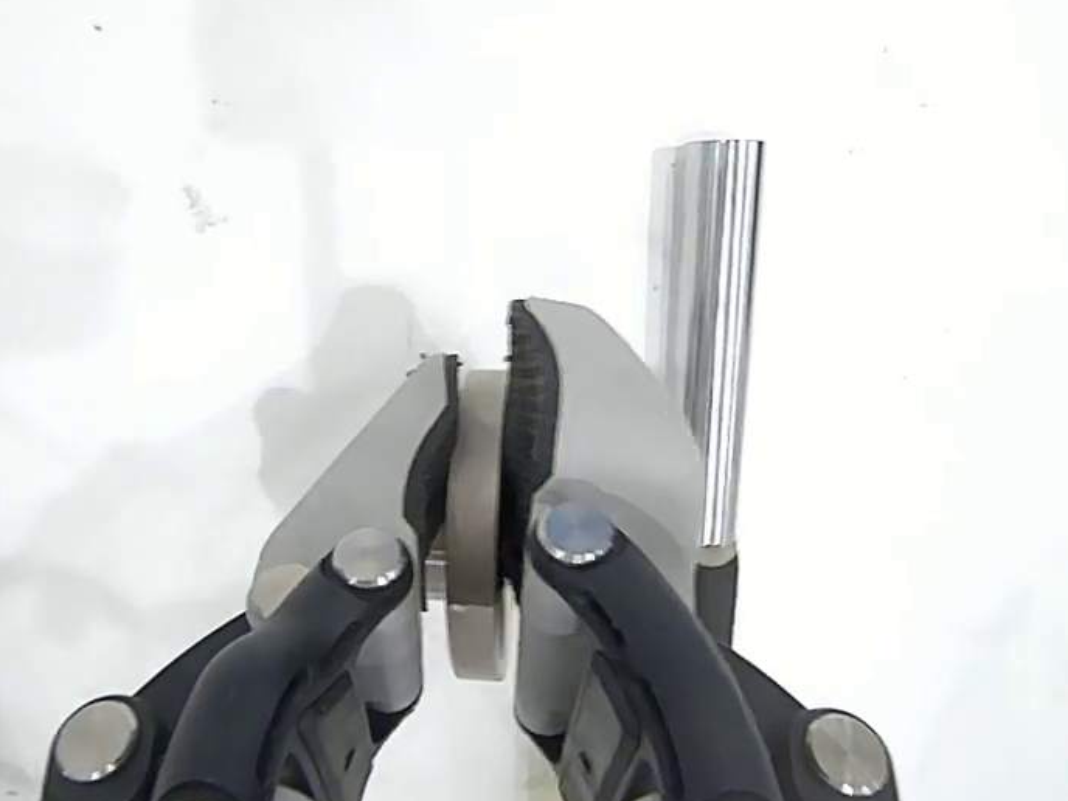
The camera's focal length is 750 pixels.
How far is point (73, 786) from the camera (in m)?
0.067
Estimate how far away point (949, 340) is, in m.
0.180
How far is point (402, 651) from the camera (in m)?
0.084
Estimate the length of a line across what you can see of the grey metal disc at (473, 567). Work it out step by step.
Real span: about 4.6 cm
Opposite edges: (473, 679), (475, 371)
Span in the image = sqrt((475 - 473)^2 + (679 - 371)^2) = 308 px
